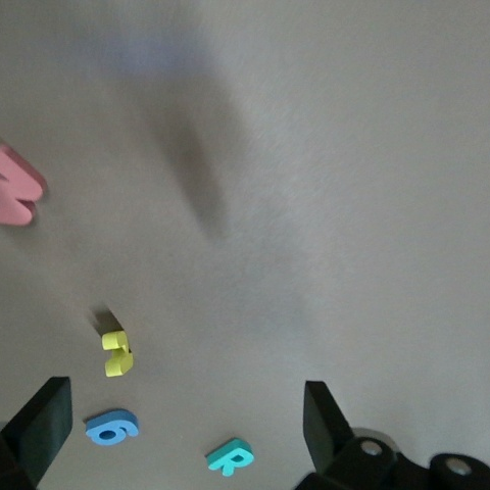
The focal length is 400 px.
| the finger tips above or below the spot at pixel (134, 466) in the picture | Above |
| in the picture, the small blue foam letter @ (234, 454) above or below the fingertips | Below |
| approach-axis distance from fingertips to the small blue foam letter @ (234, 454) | 0.13 m |
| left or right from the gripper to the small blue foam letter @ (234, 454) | Right |
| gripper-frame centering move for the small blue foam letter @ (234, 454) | Right 0.03 m; down 0.11 m |
